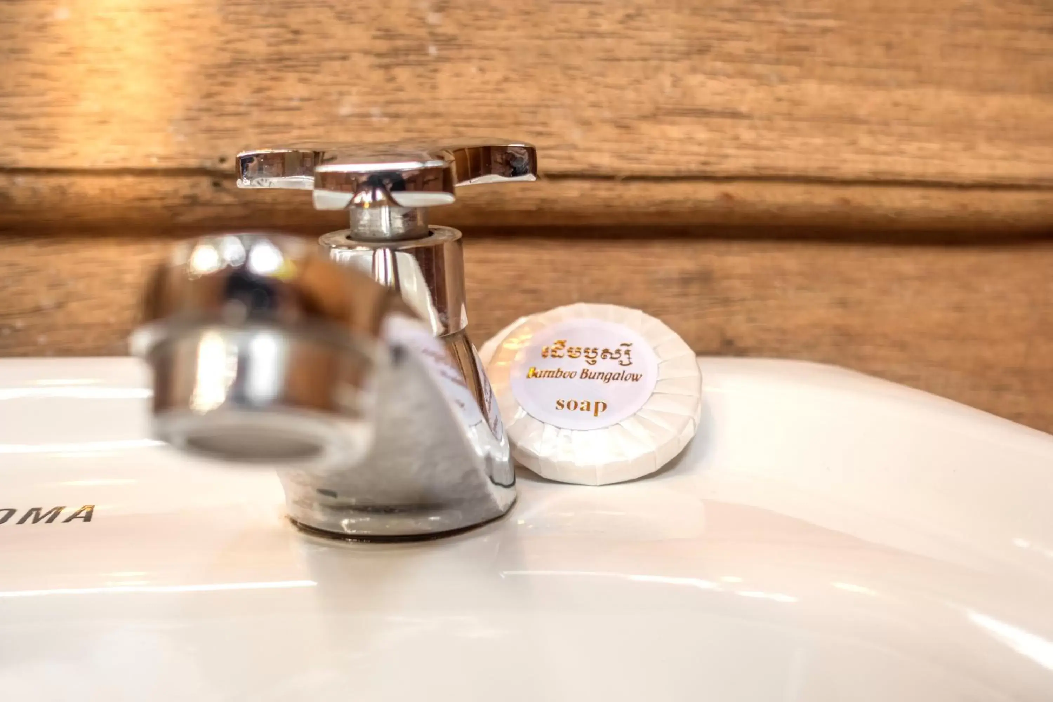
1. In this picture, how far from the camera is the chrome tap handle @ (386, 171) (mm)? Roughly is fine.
206
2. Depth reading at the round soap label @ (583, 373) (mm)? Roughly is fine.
277
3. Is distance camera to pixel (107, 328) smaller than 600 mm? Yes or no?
yes
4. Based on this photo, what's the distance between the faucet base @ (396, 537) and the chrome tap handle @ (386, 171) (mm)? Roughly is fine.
82
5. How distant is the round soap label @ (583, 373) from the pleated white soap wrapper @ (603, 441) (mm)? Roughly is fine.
19
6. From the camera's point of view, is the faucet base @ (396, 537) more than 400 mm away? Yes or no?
no
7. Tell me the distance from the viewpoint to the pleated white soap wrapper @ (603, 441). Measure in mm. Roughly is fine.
269
